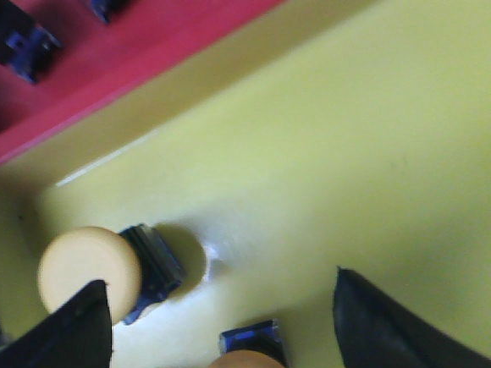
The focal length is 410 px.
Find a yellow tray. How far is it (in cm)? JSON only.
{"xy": [318, 143], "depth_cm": 22.6}
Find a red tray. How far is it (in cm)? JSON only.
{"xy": [1, 114], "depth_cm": 25.3}
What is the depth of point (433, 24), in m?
0.223
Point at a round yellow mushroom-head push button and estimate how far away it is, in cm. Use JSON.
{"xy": [87, 254], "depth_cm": 16.0}
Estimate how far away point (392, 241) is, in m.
0.214
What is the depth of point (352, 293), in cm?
10.1
